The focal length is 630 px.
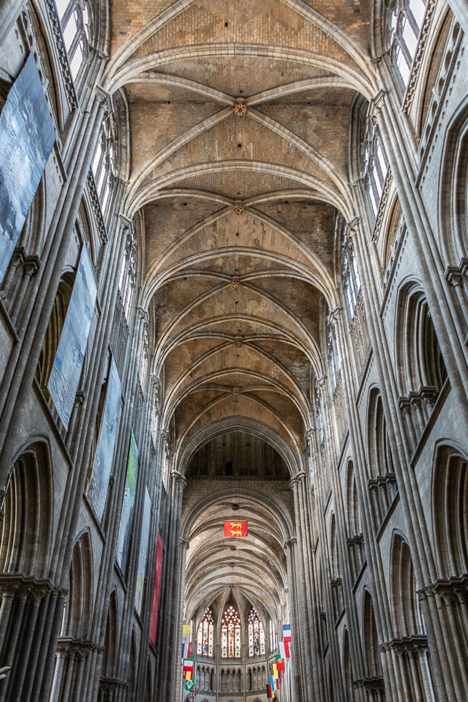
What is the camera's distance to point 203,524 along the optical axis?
44.6 metres

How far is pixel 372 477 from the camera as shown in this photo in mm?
17844

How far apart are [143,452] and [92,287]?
10.0 meters

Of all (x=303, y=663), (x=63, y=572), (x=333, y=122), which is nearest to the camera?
(x=63, y=572)

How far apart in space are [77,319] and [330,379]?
14816 mm

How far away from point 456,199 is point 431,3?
172 inches

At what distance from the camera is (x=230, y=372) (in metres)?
34.0

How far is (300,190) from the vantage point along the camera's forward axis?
22891 millimetres

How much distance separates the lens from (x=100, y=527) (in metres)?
16.1

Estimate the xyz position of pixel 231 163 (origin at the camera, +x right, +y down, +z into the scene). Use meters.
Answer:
(-0.07, -6.53, 22.03)

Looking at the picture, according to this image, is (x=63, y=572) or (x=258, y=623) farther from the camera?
(x=258, y=623)

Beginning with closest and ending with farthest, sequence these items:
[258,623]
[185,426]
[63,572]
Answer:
[63,572], [185,426], [258,623]

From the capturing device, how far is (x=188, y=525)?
128 feet

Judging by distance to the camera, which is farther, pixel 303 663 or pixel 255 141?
pixel 303 663

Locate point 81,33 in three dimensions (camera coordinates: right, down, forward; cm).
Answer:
(-382, -793, 1580)

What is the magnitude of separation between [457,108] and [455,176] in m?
1.20

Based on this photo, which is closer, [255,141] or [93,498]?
[93,498]

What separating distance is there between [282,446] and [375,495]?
19514 millimetres

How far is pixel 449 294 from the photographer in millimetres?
11328

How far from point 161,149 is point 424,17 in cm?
996

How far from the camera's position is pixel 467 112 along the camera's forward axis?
1098cm

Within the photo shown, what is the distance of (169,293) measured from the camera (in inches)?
1121

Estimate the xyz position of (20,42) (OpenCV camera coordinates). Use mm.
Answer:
(-3676, -5295, 10867)
